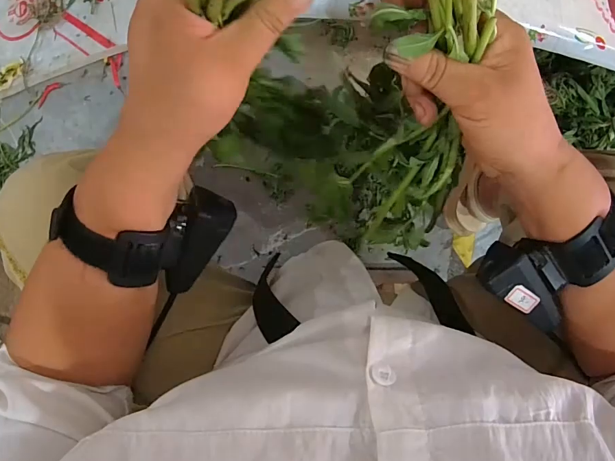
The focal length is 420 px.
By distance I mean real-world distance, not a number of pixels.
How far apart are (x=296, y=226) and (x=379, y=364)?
1.847 ft

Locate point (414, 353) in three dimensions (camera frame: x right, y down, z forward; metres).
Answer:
(0.057, 0.064, 0.210)

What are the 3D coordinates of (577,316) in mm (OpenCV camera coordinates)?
(183, 57, 237)

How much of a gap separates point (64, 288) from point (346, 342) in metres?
0.17

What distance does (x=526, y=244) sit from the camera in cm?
25.5

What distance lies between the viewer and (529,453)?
149 millimetres

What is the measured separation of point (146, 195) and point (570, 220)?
0.761ft

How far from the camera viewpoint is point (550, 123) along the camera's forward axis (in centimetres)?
19.6

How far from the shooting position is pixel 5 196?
0.28 metres

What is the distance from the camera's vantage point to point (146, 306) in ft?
0.81

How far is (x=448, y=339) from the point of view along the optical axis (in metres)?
0.23

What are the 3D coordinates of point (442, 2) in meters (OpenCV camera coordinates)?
(0.064, -0.107, 0.170)

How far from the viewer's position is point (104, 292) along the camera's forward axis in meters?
0.22

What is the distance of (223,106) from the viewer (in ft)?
0.61

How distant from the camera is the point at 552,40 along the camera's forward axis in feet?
0.73
